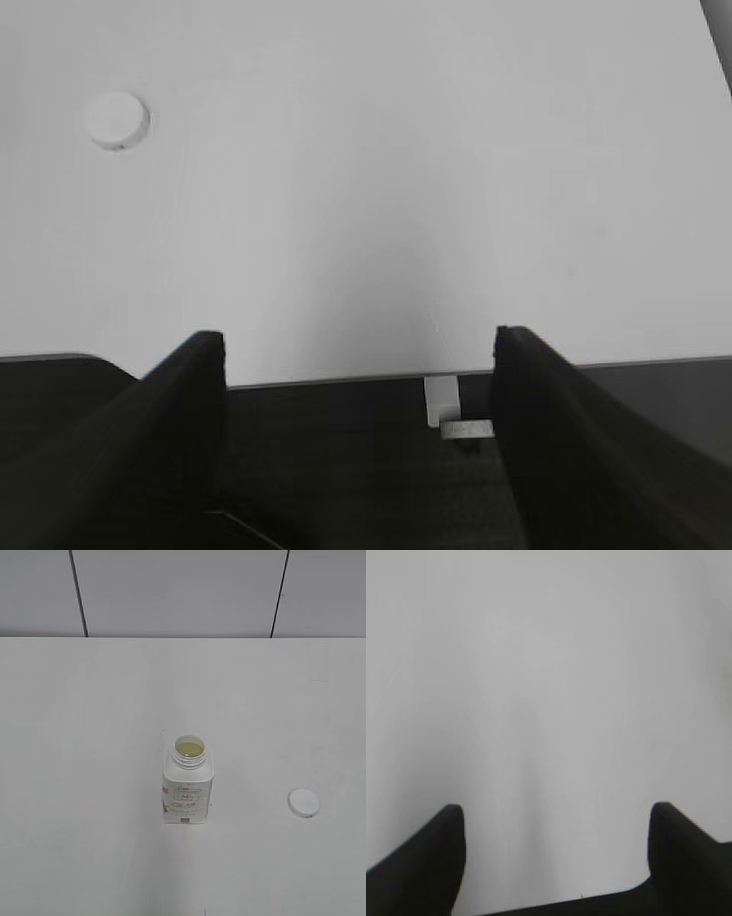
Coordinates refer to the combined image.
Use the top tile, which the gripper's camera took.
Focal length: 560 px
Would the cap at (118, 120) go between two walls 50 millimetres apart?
yes
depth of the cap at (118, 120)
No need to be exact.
357 millimetres
